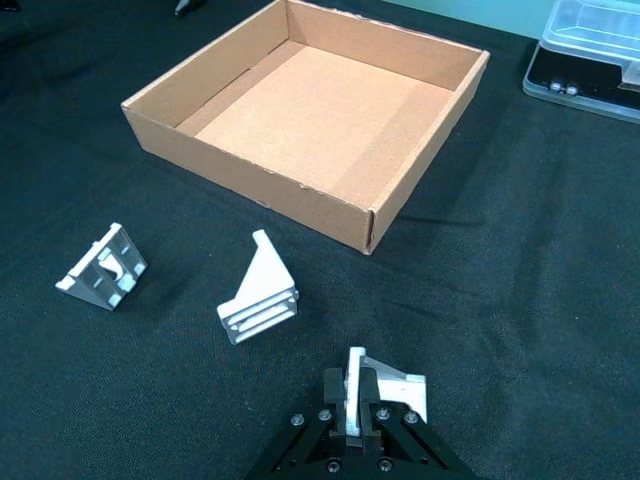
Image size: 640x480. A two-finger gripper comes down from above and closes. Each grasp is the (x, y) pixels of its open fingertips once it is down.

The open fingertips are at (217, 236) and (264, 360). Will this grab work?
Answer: No

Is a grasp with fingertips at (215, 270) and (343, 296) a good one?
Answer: Yes

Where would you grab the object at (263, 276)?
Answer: [[206, 340], [307, 284]]

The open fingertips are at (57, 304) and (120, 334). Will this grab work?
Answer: No

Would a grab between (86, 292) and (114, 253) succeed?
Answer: No

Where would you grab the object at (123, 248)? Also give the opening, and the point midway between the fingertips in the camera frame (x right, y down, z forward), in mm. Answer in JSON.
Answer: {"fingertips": [[52, 302], [147, 235]], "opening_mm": 61, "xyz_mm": [-126, 15, 227]}

